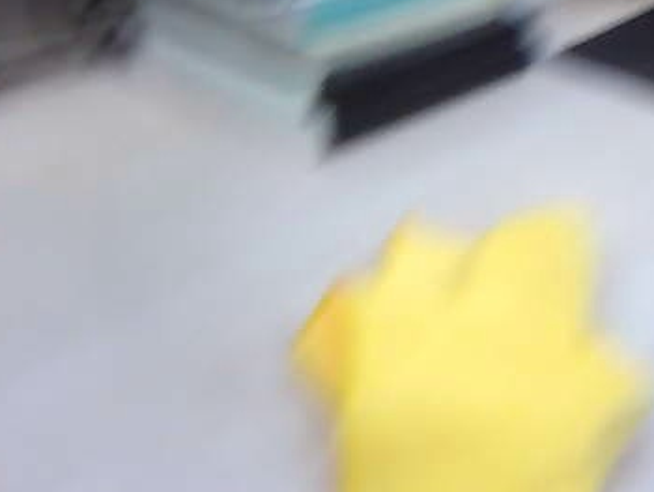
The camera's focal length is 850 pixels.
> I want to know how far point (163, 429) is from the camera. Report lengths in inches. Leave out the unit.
15.3
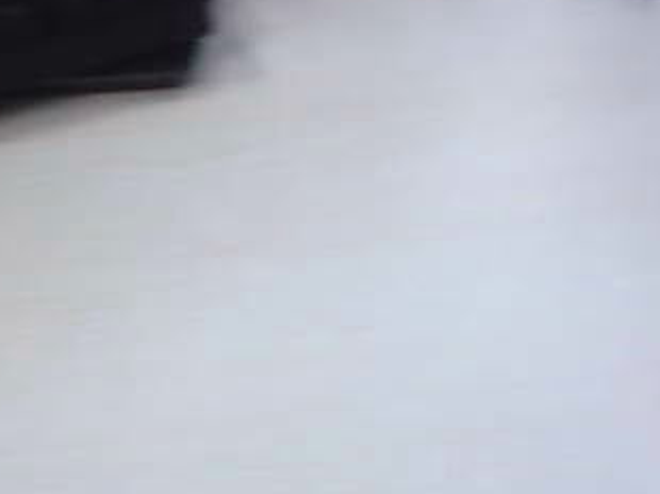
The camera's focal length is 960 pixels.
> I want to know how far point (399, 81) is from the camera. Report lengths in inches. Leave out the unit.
16.2
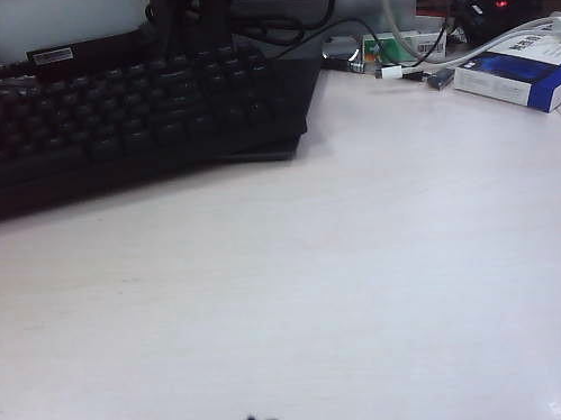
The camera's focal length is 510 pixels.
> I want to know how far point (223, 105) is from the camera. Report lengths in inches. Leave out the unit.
16.4
